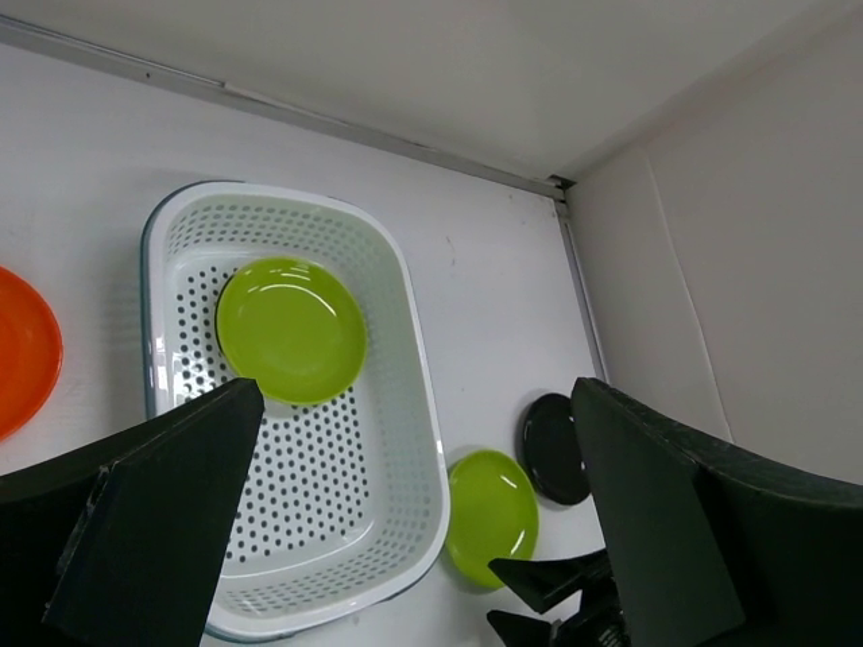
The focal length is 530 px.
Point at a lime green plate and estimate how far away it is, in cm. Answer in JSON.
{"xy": [289, 322], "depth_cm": 51.0}
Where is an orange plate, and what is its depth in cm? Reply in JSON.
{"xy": [31, 344], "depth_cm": 39.3}
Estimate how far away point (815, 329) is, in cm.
66.5
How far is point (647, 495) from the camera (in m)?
0.100
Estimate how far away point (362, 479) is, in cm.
52.6
